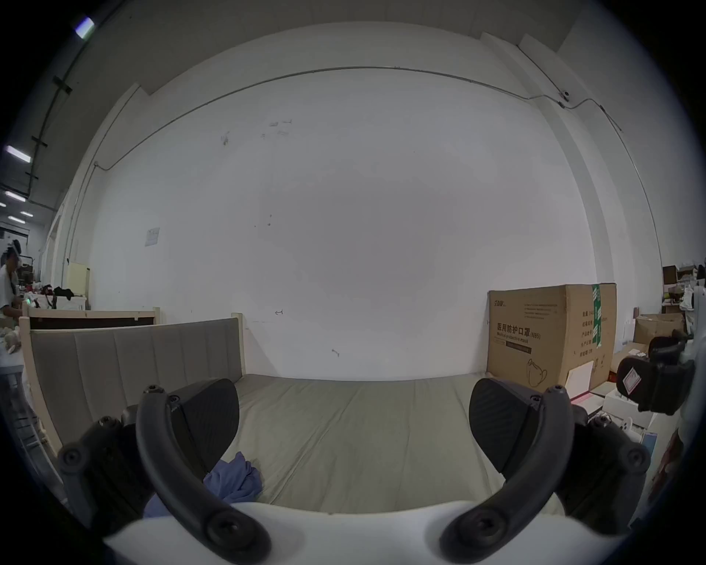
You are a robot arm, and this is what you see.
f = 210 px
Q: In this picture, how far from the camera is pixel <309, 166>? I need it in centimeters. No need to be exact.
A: Approx. 123 centimeters
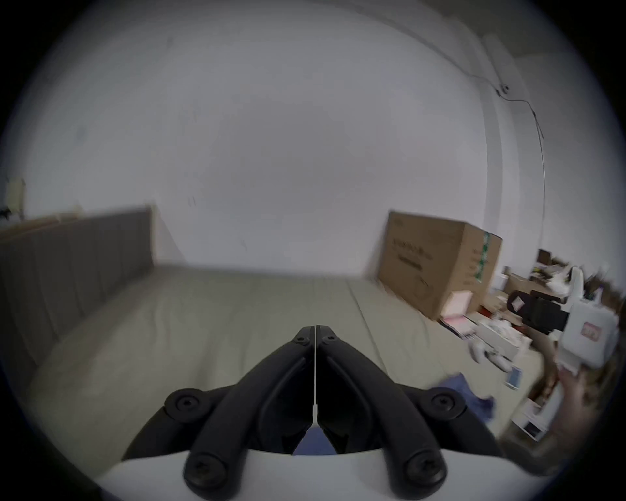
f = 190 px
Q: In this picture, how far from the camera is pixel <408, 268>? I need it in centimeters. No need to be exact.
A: Approx. 99 centimeters
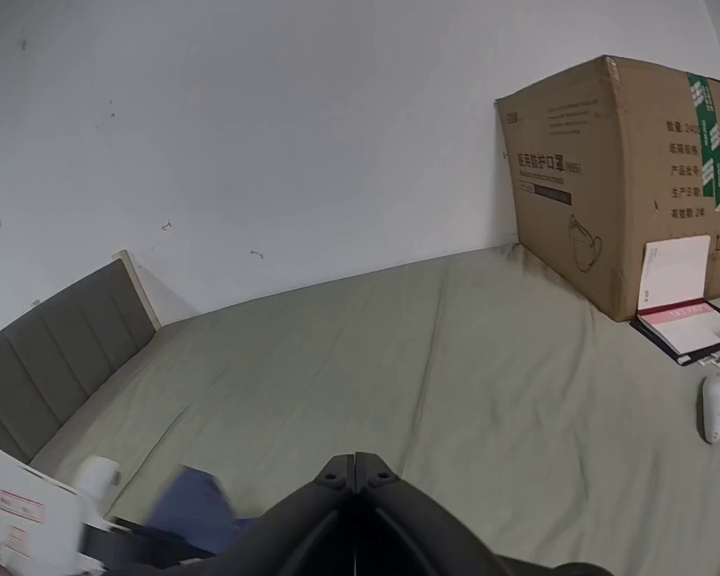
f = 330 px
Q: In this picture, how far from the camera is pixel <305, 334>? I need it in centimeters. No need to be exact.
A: Approx. 79 centimeters
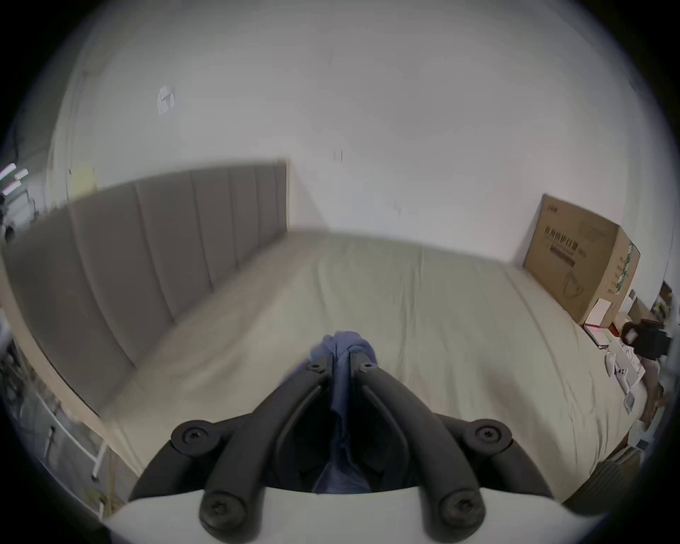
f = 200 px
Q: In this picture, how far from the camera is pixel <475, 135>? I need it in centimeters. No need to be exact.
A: Approx. 70 centimeters
